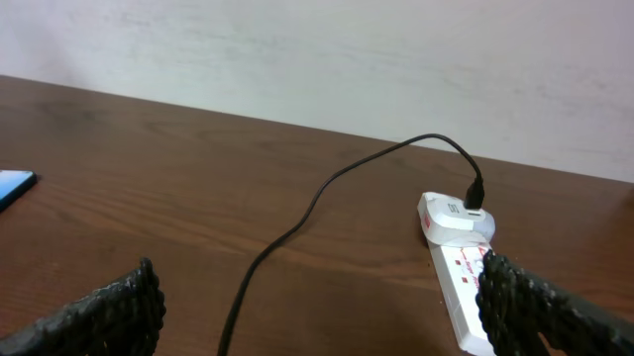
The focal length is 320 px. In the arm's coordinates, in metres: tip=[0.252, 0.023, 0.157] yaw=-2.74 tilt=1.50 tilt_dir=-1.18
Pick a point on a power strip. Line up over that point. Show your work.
Power strip: at (459, 265)
Going straight down, the gripper lands: below the picture
Offset right in the picture ≈ 0.157 m
Offset up in the picture ≈ 0.165 m
Picture right, in the arm's axes = (cos(yaw), sin(yaw)) = (cos(-2.74), sin(-2.74)) = (-0.920, -0.391)
Picture up, in the arm's axes = (-sin(yaw), cos(yaw)) = (0.391, -0.920)
Move = offset right * picture right + offset up * picture up = 0.157 * (-0.920, -0.391) + 0.165 * (0.391, -0.920) = (-0.080, -0.213) m
Target = tip + move = (0.252, 0.023) + (-0.080, -0.213) = (0.172, -0.190) m
Distance to move = sqrt((-0.080)^2 + (-0.213)^2) = 0.228 m
Lined up before the move (within 0.02 m)? 0.228 >= 0.02, so no
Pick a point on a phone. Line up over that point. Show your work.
Phone: at (18, 181)
Going straight down, the gripper lands: below the picture
Offset right in the picture ≈ -0.320 m
Offset up in the picture ≈ 0.244 m
Picture right, in the arm's axes = (cos(yaw), sin(yaw)) = (cos(-2.74), sin(-2.74)) = (-0.920, -0.391)
Picture up, in the arm's axes = (-sin(yaw), cos(yaw)) = (0.391, -0.920)
Move = offset right * picture right + offset up * picture up = -0.320 * (-0.920, -0.391) + 0.244 * (0.391, -0.920) = (0.390, -0.099) m
Target = tip + move = (0.252, 0.023) + (0.390, -0.099) = (0.642, -0.076) m
Distance to move = sqrt(0.390^2 + (-0.099)^2) = 0.402 m
Lined up before the move (within 0.02 m)? 0.402 >= 0.02, so no
